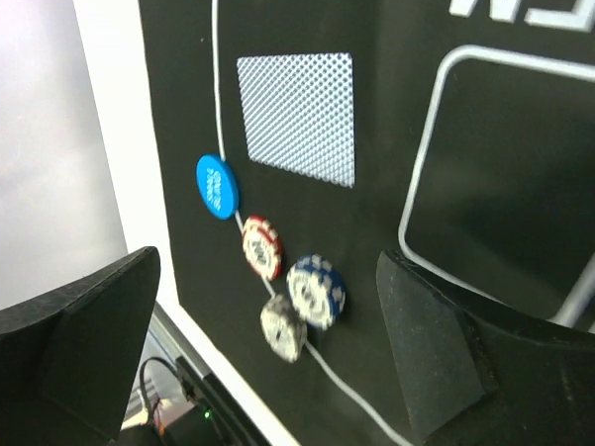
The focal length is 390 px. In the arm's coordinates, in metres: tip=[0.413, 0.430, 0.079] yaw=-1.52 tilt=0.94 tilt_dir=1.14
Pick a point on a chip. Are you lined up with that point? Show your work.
Chip: pixel (316, 287)
Spot straight below the gripper: (377, 205)
Error right in the image ≈ -0.026 m
Error up in the image ≈ -0.061 m
Image right, in the arm's axes = (cos(yaw), sin(yaw)) = (cos(-1.52), sin(-1.52)) = (0.051, -0.999)
Image up, in the arm's axes = (-sin(yaw), cos(yaw)) = (0.999, 0.051)
Move = error right · image right + error up · image up = -0.026 · (0.051, -0.999) + (-0.061) · (0.999, 0.051) = (-0.062, 0.023) m
Goal = tip + move = (0.413, 0.430) + (-0.062, 0.023) = (0.351, 0.453) m
Length of the move = √((-0.062)² + 0.023²) = 0.066 m
Lined up (within 0.02 m)? 0.066 ≥ 0.02, so no
